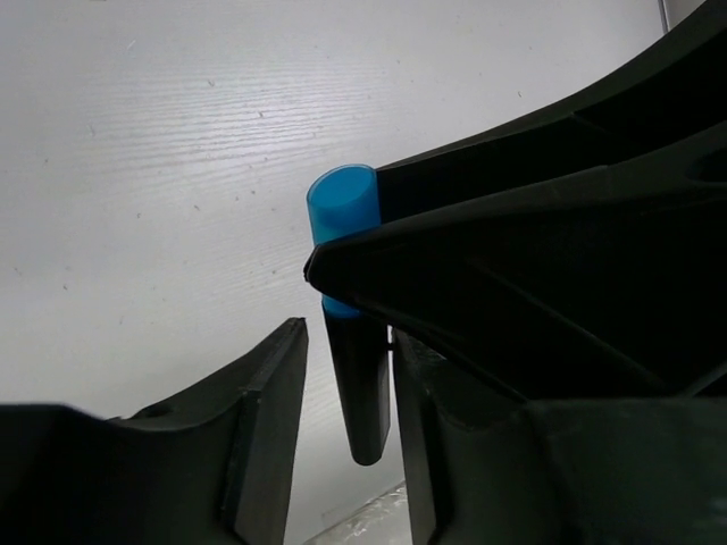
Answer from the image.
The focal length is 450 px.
<question>What depth does the camera see the surface at (637, 208) at, in m? No need to be exact. Number only.</question>
<answer>0.07</answer>
<question>Need depth of the surface at (489, 270) from the camera. Answer in m. No need to be exact. Number only.</question>
<answer>0.09</answer>
<question>Depth ordering question: the surface at (416, 316) in front of the surface at (433, 55) relative to the camera? (yes/no)</question>
<answer>yes</answer>
